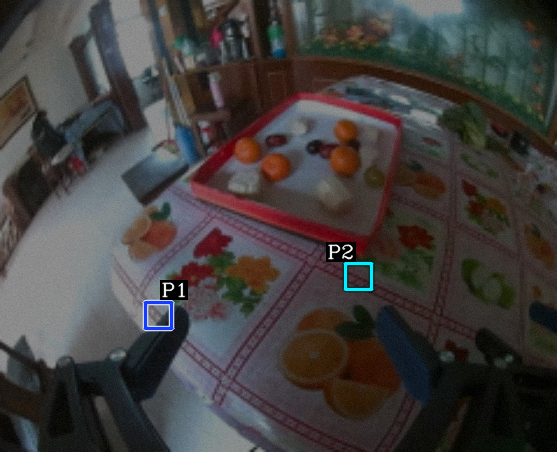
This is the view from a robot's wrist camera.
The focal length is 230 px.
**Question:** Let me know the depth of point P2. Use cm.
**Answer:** 17.8 centimeters.

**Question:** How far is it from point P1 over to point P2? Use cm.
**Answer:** 17.8 centimeters.

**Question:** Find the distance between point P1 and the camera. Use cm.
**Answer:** 16.8 centimeters.

